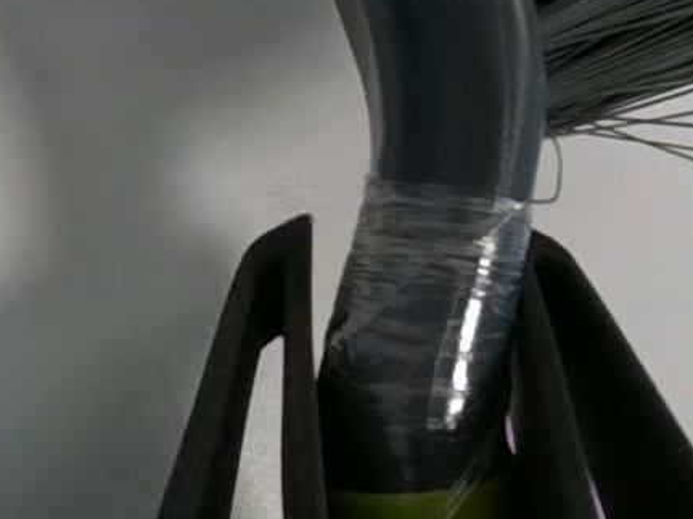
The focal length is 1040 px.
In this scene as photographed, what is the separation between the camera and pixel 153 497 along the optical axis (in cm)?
13.7

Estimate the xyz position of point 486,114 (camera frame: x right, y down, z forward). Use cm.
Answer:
(1.3, -1.3, 9.6)

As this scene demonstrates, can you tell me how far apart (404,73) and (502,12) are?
0.034ft

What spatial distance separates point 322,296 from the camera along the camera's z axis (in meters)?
0.159

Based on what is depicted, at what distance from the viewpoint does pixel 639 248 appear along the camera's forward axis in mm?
200

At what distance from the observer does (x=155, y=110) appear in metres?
0.153

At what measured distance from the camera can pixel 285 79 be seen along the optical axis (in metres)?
0.166

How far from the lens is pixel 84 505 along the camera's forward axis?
0.434ft

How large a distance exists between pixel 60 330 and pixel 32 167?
0.022 m

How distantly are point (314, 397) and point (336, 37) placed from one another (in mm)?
92

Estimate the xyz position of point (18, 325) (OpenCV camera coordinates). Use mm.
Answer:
(-43, 9, 134)

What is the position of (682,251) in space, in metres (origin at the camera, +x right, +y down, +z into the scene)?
(0.066, -0.001, 0.206)

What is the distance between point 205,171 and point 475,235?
6.7 centimetres

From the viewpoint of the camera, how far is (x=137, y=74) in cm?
15.2

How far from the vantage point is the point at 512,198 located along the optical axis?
3.86 inches

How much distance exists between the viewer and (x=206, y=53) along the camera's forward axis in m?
0.160

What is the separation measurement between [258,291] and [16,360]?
0.133ft

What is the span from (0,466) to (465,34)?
7.9cm
